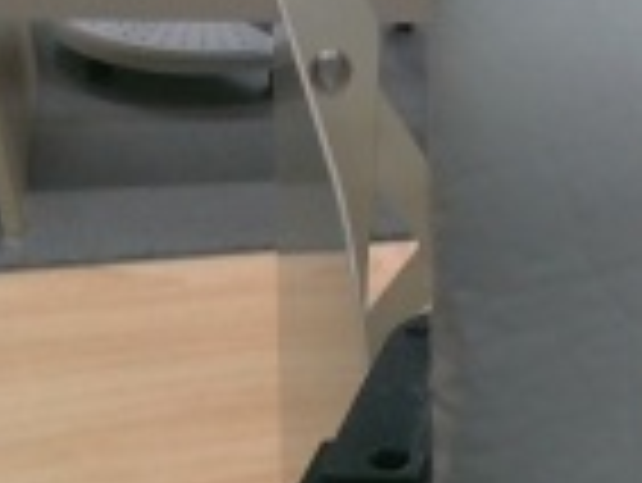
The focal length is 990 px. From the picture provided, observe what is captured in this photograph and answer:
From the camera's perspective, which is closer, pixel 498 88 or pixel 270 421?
pixel 498 88

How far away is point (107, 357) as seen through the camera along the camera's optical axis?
1.260 ft

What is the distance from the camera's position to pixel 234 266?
17.23 inches

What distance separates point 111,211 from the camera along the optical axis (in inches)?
64.74

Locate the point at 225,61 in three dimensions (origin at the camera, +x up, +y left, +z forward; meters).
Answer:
(0.323, 0.159, 1.933)

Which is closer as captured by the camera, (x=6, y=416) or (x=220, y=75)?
(x=6, y=416)

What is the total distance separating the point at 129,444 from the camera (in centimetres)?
34.5

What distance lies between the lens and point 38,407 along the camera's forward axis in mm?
362

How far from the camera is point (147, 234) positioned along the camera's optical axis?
1.60 metres

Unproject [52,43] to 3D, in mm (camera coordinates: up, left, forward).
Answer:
(357, 470, 2028)

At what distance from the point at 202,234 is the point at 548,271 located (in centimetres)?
155.3

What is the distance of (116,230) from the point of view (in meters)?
1.60

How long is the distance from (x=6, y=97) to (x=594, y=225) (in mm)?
1665

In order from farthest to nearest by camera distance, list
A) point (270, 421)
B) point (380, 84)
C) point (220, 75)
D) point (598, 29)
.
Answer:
1. point (220, 75)
2. point (270, 421)
3. point (380, 84)
4. point (598, 29)

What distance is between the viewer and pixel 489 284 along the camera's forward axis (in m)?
0.06

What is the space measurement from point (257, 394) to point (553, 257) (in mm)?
314

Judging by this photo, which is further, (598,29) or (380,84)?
(380,84)

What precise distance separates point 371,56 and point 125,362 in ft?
0.61

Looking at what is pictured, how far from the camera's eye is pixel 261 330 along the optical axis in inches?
15.69

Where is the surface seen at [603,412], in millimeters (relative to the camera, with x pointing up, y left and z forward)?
(-11, -18, 60)

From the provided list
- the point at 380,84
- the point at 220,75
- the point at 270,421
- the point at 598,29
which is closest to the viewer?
the point at 598,29

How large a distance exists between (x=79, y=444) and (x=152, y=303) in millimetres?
81
